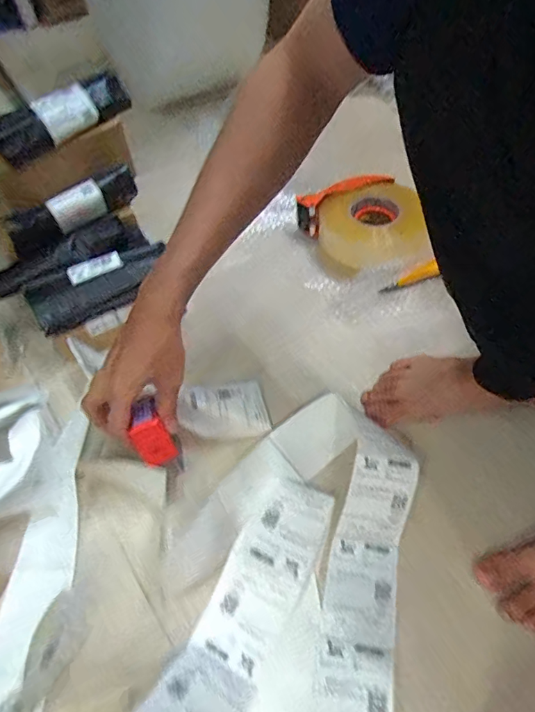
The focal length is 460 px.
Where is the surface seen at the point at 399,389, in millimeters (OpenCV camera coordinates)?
(175, 45, 611)

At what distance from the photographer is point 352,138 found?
76.8cm

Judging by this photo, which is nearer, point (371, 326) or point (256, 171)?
point (256, 171)

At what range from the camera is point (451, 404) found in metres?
0.585

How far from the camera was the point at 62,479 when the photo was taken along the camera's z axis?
1.815ft

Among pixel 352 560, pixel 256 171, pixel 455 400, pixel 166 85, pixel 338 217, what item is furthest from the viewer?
pixel 166 85

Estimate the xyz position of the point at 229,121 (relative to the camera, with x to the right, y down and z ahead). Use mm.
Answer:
(-35, -215, 424)

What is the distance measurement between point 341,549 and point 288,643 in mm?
109

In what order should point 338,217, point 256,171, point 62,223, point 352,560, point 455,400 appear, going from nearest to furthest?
point 256,171 < point 352,560 < point 455,400 < point 62,223 < point 338,217

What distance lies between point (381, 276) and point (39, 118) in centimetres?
53.7

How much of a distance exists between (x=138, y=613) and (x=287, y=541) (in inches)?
6.84

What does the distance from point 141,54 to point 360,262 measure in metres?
0.525

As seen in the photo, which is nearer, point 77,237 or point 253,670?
point 253,670

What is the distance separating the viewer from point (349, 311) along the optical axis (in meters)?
0.715

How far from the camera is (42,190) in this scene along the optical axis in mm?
737

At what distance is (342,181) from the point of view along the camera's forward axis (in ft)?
2.596

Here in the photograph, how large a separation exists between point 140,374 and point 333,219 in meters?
0.460

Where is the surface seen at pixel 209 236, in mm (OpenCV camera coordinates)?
(-56, -116, 445)

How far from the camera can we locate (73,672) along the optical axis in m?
0.463

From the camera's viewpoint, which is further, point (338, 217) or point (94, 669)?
point (338, 217)

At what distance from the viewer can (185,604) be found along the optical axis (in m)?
0.500

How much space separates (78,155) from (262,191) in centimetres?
40.7

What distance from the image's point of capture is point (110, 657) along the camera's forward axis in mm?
470
